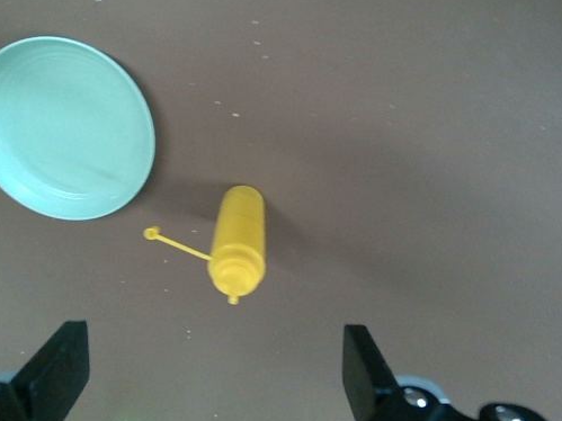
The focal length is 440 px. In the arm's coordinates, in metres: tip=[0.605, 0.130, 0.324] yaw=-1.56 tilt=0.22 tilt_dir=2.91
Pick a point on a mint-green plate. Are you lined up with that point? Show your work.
Mint-green plate: at (61, 122)
Spot straight below the gripper: (250, 133)
Offset right in the picture ≈ -0.207 m
Offset up in the picture ≈ 0.014 m
Picture right, in the arm's axes = (cos(yaw), sin(yaw)) = (cos(-1.56), sin(-1.56)) = (0.011, -1.000)
Picture up, in the arm's axes = (-sin(yaw), cos(yaw)) = (1.000, 0.011)
Move = offset right × picture right + offset up × picture up = -0.207 × (0.011, -1.000) + 0.014 × (1.000, 0.011) = (0.012, 0.207) m
Goal = tip + move = (0.605, 0.130) + (0.012, 0.207) = (0.617, 0.337) m
Length of the move = √(0.012² + 0.207²) = 0.207 m
Lined up (within 0.02 m)? 0.207 ≥ 0.02, so no
